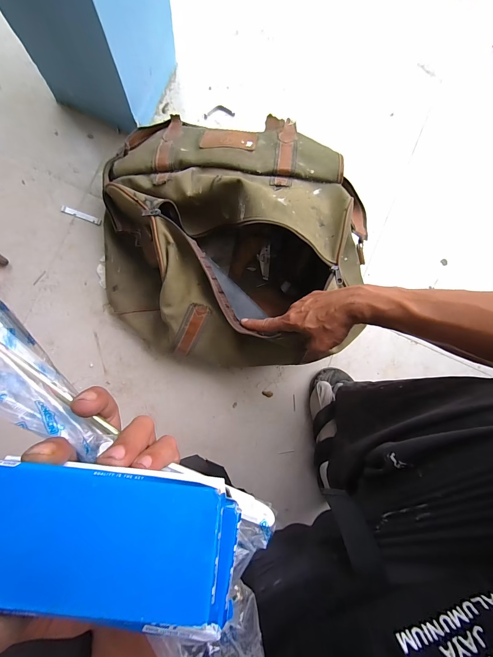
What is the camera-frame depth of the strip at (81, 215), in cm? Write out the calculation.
Edges: (61, 208), (100, 223)
Actual span parallel to the image plane ≈ 8.5 cm
Span in pixels = √((100 − 61)² + (223 − 208)²) = 42 px
Focal length ≈ 280 px
Distance from the camera = focal length × actual span / span in pixels = 280 × 8.5 / 42 = 56.7 cm
